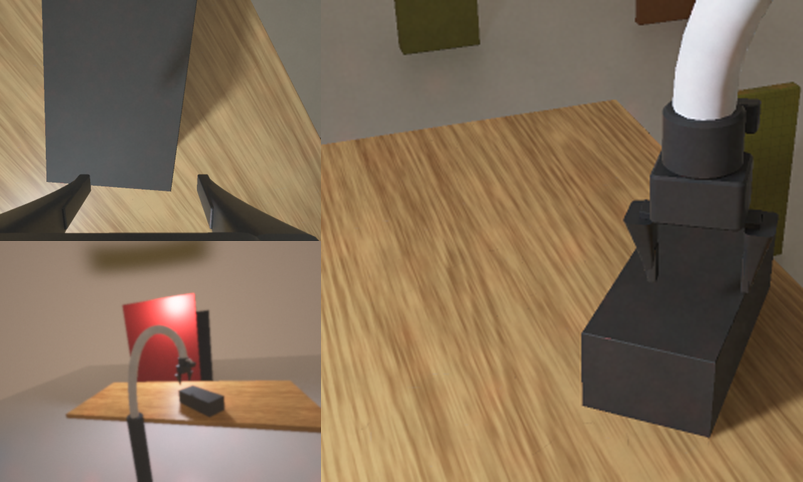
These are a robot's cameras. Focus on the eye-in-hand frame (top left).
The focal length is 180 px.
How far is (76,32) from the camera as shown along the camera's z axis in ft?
0.456

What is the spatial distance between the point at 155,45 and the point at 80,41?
59 millimetres

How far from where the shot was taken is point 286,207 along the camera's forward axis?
0.275 metres

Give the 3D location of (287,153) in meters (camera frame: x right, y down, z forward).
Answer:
(0.179, 0.046, 0.256)

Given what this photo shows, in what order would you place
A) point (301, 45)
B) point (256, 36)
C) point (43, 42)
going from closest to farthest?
point (43, 42)
point (256, 36)
point (301, 45)

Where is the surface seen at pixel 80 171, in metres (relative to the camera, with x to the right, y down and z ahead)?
(-0.072, 0.045, 0.164)

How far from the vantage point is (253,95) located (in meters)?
0.236

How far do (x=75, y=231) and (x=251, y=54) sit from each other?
346 millimetres

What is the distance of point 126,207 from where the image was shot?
26.5 cm

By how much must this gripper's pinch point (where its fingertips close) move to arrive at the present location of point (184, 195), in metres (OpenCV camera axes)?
(0.046, 0.068, 0.147)

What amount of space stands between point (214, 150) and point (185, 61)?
147 millimetres

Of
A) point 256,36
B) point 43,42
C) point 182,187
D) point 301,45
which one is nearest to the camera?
point 43,42

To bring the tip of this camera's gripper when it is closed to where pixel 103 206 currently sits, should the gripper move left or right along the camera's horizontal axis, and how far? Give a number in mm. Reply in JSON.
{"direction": "left", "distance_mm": 72}

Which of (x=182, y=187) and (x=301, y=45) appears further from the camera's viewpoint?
(x=301, y=45)

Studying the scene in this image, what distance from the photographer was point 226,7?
0.696 feet

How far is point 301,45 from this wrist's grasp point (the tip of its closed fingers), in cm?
122.4

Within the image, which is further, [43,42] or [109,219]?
[109,219]

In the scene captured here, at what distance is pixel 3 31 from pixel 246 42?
285mm

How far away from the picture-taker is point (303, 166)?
0.261m

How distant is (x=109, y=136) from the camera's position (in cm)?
15.8

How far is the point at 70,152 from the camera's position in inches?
6.29

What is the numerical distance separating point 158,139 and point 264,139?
0.169 m

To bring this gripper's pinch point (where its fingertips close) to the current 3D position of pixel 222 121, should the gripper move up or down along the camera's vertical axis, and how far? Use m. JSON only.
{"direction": "up", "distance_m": 0.039}

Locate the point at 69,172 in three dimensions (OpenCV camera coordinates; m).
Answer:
(-0.081, 0.046, 0.164)

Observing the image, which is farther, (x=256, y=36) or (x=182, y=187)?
(x=182, y=187)

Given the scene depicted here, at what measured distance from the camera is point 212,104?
0.237 meters

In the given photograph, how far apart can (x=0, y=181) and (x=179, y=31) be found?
299 mm
